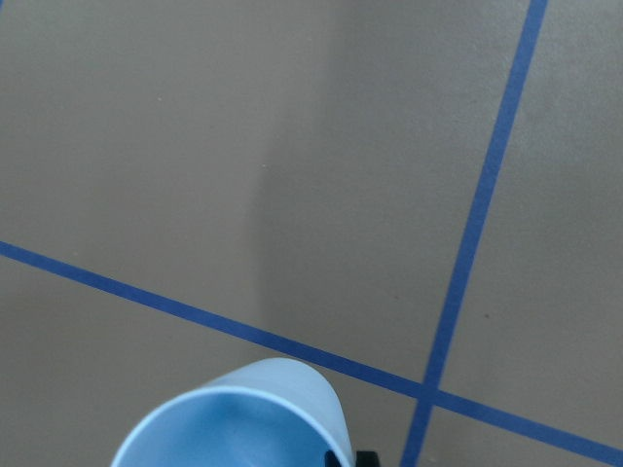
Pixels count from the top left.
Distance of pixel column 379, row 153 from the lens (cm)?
About 28.8 cm
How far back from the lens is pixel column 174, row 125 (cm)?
About 31.7 cm
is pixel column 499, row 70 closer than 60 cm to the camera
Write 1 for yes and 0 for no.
1
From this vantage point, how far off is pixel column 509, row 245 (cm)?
About 27.0 cm
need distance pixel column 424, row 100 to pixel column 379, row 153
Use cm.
About 4.3 cm
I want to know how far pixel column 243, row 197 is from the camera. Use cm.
About 30.4 cm
